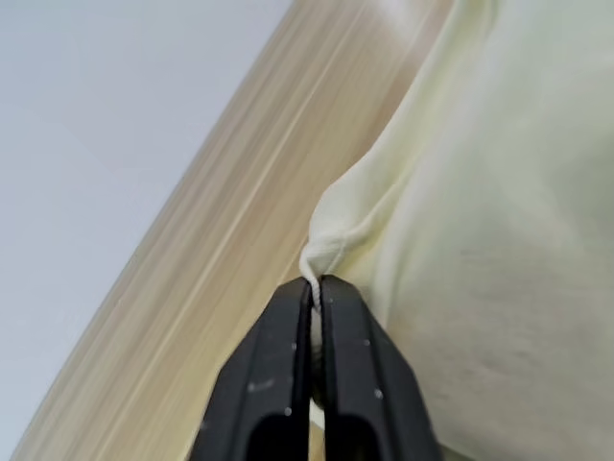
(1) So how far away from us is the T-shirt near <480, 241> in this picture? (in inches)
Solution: It's 3.4 inches away.
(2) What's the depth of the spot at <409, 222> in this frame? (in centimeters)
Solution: 9.2 centimeters.
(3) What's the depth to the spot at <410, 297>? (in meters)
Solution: It's roughly 0.087 meters from the lens.
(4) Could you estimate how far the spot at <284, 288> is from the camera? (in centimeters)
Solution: It's about 7.9 centimeters away.
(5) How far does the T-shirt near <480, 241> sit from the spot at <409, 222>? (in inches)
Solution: approx 0.8 inches
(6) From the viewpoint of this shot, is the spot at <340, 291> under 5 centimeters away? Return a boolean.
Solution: False
